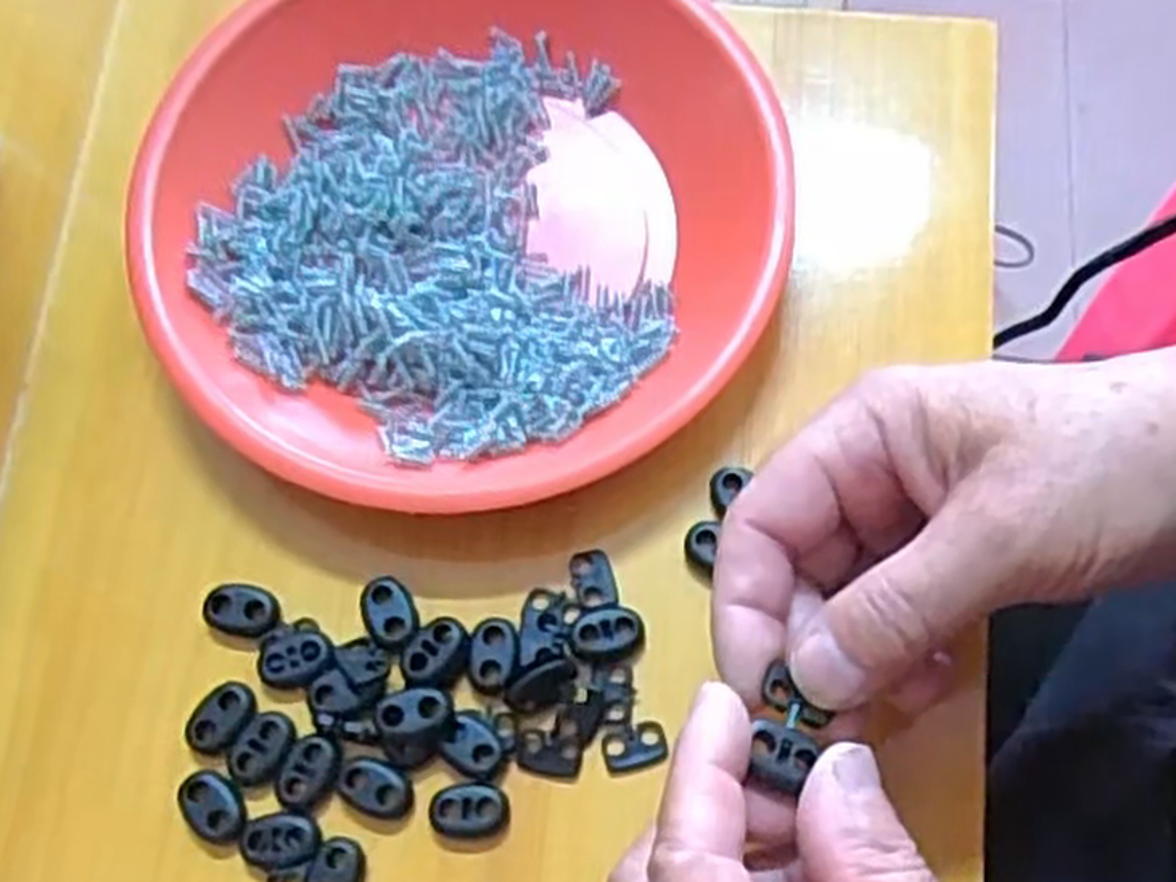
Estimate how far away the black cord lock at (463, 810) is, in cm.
32.7
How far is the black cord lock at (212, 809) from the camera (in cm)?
32.7
